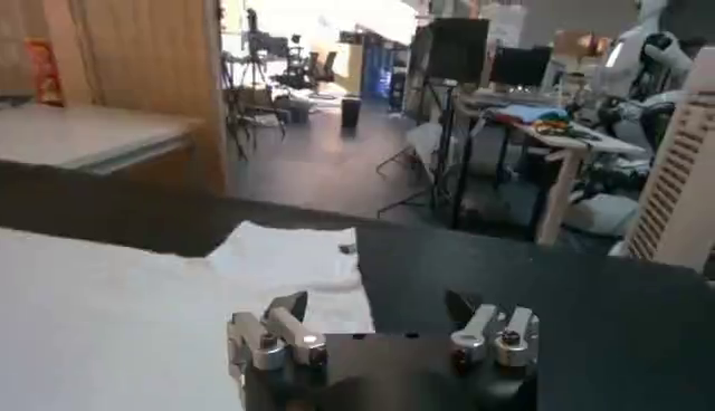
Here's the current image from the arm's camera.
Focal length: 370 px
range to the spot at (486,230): 8.5 feet.
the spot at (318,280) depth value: 1.5 feet.
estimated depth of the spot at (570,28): 19.0 feet.
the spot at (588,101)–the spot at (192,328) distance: 9.7 feet.
